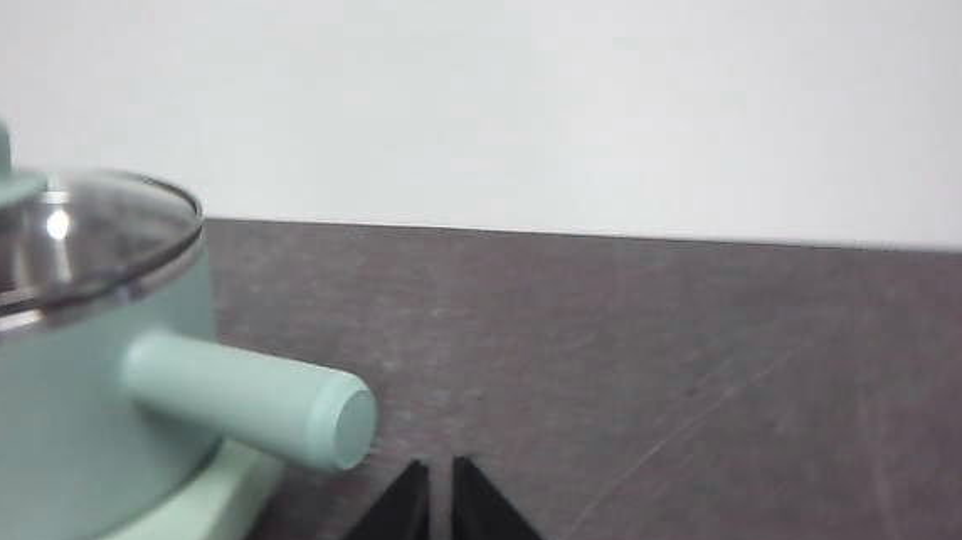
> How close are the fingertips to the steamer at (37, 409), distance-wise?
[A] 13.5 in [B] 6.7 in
[B] 6.7 in
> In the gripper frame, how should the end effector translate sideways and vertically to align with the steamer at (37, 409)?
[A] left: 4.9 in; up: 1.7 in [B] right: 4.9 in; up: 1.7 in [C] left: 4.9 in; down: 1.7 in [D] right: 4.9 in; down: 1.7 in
[C] left: 4.9 in; down: 1.7 in
